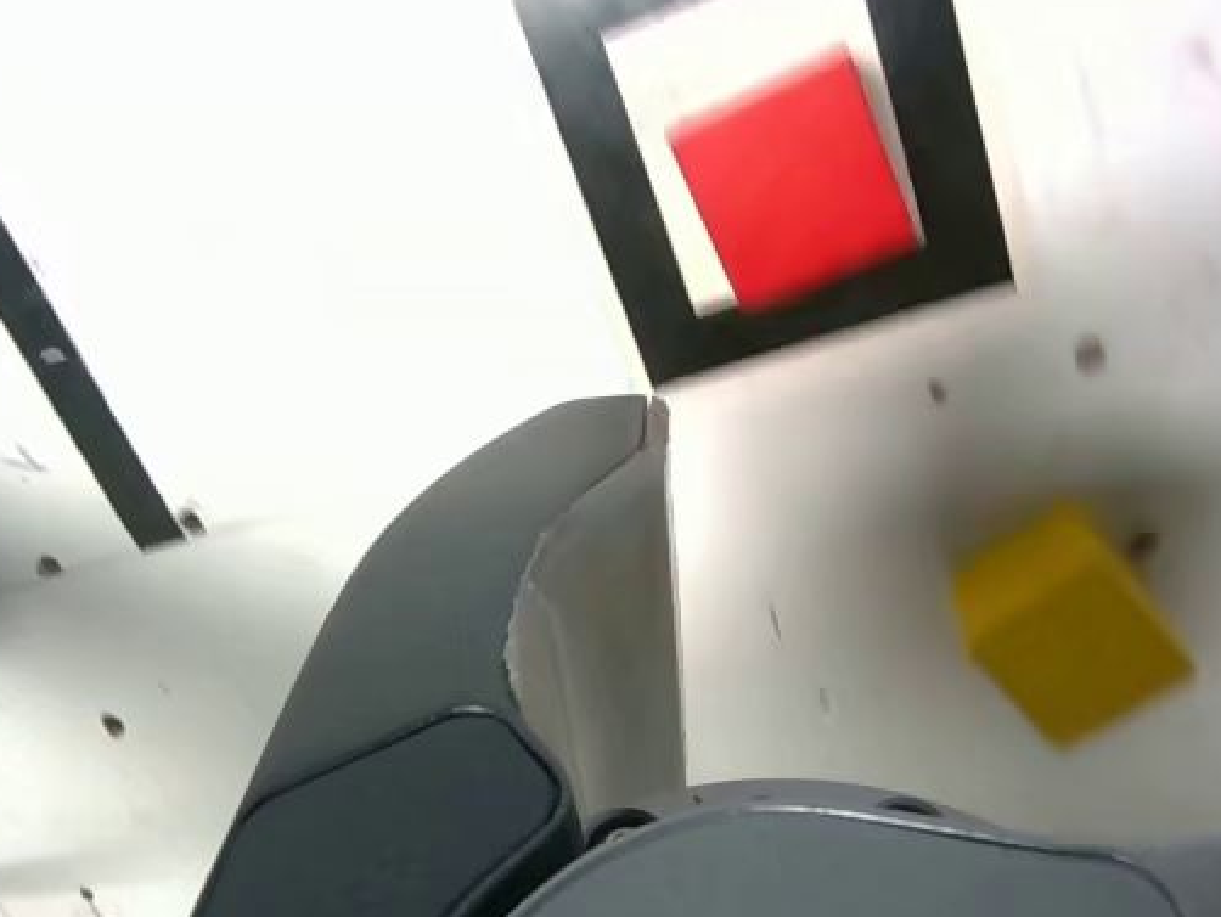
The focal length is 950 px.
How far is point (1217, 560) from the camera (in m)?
0.255
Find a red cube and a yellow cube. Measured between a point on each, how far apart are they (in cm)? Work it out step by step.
Red cube: pixel (794, 178), depth ~ 19.9 cm
Yellow cube: pixel (1068, 626), depth ~ 23.2 cm
Offset across the image ~ 12.2 cm
Depth offset = 23.2 - 19.9 = 3.3 cm
Straight-line distance = sqrt(offset across the image**2 + depth offset**2) = sqrt(12.2**2 + 3.3**2) = 12.6 cm
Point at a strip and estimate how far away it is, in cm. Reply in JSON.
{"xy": [20, 312], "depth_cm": 29.0}
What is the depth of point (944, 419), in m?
0.253
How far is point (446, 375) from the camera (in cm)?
27.3
